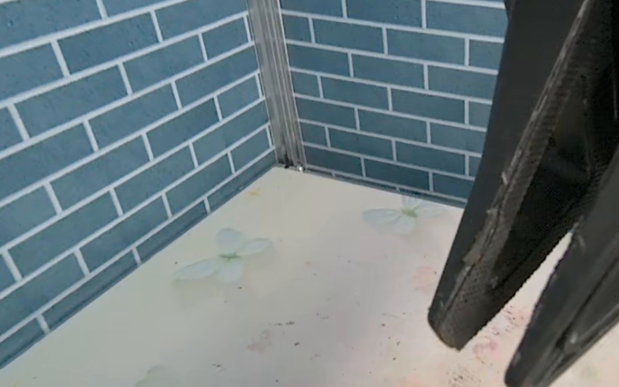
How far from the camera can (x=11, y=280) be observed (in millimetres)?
658

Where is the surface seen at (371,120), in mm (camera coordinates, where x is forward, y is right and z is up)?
(856, 102, 106)

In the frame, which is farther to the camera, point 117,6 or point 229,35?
point 229,35

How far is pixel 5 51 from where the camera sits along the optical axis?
24.27 inches

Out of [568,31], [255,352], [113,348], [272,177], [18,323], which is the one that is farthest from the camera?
[272,177]

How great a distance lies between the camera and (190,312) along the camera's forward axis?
654 millimetres

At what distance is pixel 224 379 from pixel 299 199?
0.322 m

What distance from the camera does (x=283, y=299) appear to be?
64.3 cm

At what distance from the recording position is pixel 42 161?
26.03 inches

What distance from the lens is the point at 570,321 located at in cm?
9.8

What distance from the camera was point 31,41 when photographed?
2.072ft

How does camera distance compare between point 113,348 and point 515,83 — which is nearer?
point 515,83

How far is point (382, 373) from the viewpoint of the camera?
0.522 metres

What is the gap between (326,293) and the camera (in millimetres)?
640

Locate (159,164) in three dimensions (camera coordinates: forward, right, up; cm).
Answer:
(78.2, -18.0, 3.3)

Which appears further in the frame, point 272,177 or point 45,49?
point 272,177

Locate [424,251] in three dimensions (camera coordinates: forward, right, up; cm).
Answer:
(67.4, 14.9, -7.2)

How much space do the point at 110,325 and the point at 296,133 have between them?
0.413 metres

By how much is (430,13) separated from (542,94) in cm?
66.2

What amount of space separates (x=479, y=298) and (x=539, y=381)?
0.071 ft

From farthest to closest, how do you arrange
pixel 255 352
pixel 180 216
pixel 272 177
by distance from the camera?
1. pixel 272 177
2. pixel 180 216
3. pixel 255 352

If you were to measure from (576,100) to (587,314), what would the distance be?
42 millimetres

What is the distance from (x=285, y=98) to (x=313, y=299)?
384mm
